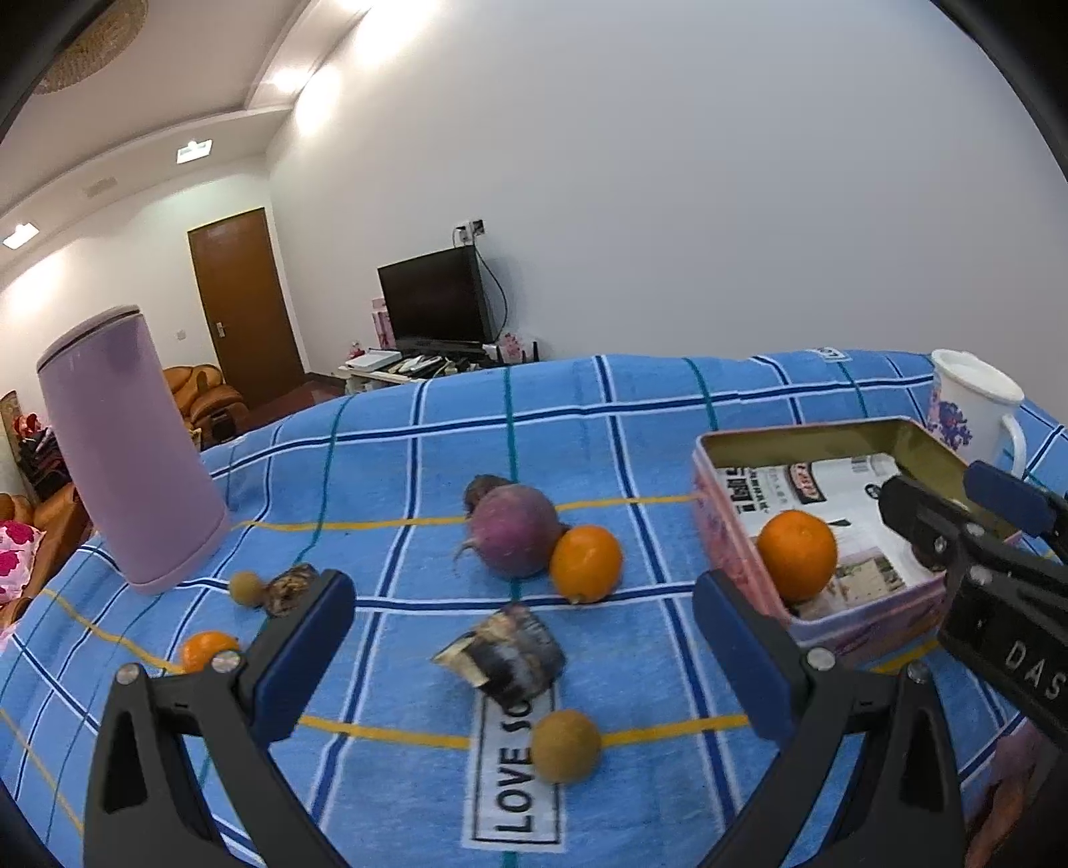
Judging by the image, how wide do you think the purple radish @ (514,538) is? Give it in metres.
0.047
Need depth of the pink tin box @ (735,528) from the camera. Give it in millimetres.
167
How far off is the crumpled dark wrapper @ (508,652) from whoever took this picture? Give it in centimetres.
14.4
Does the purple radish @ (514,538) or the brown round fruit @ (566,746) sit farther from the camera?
purple radish
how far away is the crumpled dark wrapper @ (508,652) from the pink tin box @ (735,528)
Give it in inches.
4.5
